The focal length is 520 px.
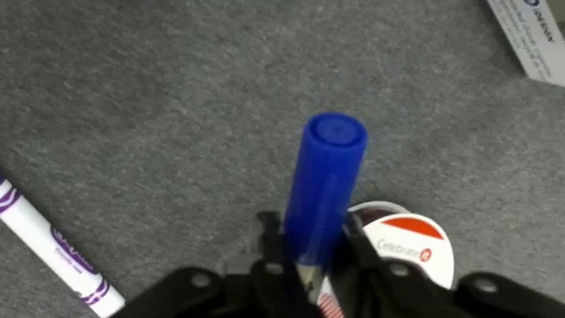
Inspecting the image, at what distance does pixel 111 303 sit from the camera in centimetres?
26.3

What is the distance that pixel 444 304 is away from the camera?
4.32 inches

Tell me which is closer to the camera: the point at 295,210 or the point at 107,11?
the point at 295,210

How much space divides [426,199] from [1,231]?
0.26 metres

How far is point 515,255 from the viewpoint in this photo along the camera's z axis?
422 mm

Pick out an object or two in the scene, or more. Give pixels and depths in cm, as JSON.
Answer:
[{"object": "blue-capped marker", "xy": [326, 176], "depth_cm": 13.9}, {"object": "purple-capped marker", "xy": [41, 224], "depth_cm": 23.6}]

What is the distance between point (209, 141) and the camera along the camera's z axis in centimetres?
27.7

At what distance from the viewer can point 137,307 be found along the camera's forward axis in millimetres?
104

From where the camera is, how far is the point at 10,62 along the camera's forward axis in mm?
222

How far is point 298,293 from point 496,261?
0.34 meters

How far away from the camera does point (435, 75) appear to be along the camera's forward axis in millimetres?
339

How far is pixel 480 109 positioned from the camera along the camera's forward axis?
0.36 metres

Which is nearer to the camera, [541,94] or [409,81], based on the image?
[409,81]

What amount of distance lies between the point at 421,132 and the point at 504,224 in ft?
0.39

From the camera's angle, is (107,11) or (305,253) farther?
(107,11)

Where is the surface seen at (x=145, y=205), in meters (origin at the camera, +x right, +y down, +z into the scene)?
(-0.073, 0.025, 0.268)

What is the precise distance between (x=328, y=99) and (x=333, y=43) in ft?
0.10

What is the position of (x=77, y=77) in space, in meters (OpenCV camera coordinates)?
(-0.097, -0.039, 0.237)
